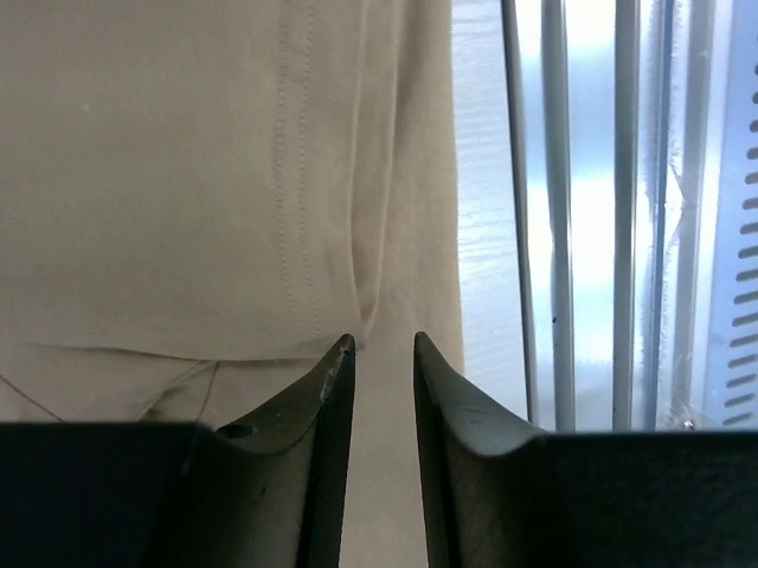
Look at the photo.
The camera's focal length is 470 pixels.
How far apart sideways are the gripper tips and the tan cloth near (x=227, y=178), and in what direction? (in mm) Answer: left 48 mm
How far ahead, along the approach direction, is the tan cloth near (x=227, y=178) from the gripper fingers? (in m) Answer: 0.038 m
